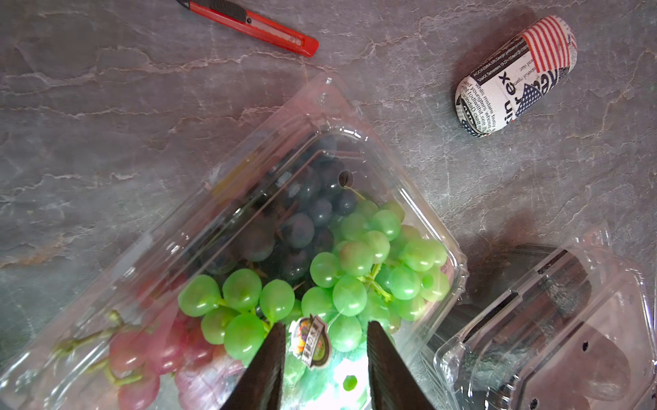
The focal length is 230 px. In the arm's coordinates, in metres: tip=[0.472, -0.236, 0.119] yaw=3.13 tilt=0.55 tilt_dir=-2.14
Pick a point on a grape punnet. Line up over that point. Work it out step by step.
Grape punnet: at (320, 248)
Spot straight below the gripper: (318, 319)
Offset right in the picture: about 0.008 m
Offset up in the picture: about 0.026 m
Picture right, in the arm's axes = (cos(yaw), sin(yaw)) = (cos(3.13), sin(3.13)) = (-1.000, 0.012)
Picture up, in the arm's axes = (-sin(yaw), cos(yaw)) = (-0.012, -1.000)
Move = offset right * picture right + offset up * picture up = 0.008 * (-1.000, 0.012) + 0.026 * (-0.012, -1.000) = (-0.008, -0.026) m
New position = tip + move = (0.472, -0.236) + (-0.008, -0.026) = (0.464, -0.262) m
Distance to move = sqrt((-0.008)^2 + (-0.026)^2) = 0.027 m
Lined up before the move (within 0.02 m)? 0.027 >= 0.02, so no
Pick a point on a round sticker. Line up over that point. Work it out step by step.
Round sticker: at (310, 342)
Spot straight below the gripper: (318, 319)
Offset right in the picture: about -0.004 m
Offset up in the picture: about -0.009 m
Picture right, in the arm's axes = (cos(yaw), sin(yaw)) = (cos(3.13), sin(3.13)) = (-1.000, 0.012)
Picture up, in the arm's axes = (-sin(yaw), cos(yaw)) = (-0.012, -1.000)
Move = offset right * picture right + offset up * picture up = -0.004 * (-1.000, 0.012) + (-0.009) * (-0.012, -1.000) = (0.004, 0.009) m
New position = tip + move = (0.472, -0.236) + (0.004, 0.009) = (0.476, -0.227) m
Distance to move = sqrt(0.004^2 + 0.009^2) = 0.010 m
Lined up before the move (within 0.02 m)? 0.010 < 0.02, so yes
